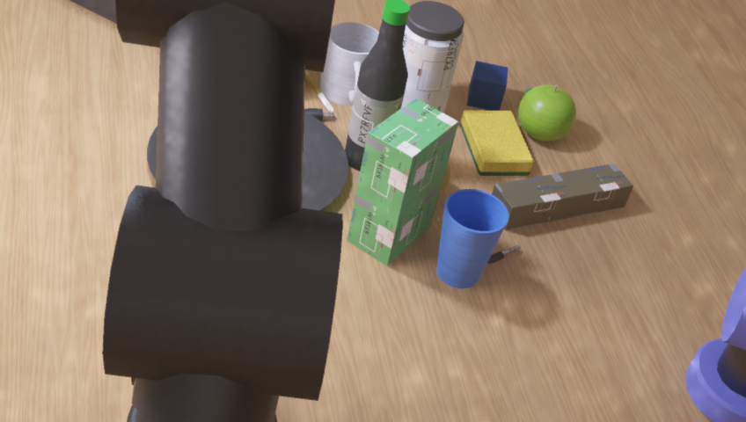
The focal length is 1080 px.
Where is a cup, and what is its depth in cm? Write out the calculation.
Position in the image: (468, 244)
Endpoints: (466, 288), (479, 190)
Apparent size = √((479 - 466)² + (288 - 190)²) = 99 px
Real size ≈ 11.4 cm
Distance = focal length × real size / apparent size = 1080 × 11.4 / 99 = 124.4 cm
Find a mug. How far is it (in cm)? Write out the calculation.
Position in the image: (345, 61)
Endpoints: (329, 99), (358, 23)
Apparent size = √((358 - 329)² + (99 - 23)²) = 81 px
Real size ≈ 11.3 cm
Distance = focal length × real size / apparent size = 1080 × 11.3 / 81 = 150.7 cm
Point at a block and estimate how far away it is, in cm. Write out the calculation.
Position in the image: (487, 86)
Endpoints: (483, 108), (492, 64)
Apparent size = √((492 - 483)² + (108 - 64)²) = 45 px
Real size ≈ 6.4 cm
Distance = focal length × real size / apparent size = 1080 × 6.4 / 45 = 153.6 cm
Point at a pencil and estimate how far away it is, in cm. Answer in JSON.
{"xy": [318, 92], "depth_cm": 148.1}
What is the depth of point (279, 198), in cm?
58.7
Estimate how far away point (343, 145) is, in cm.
141.5
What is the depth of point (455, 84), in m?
1.560
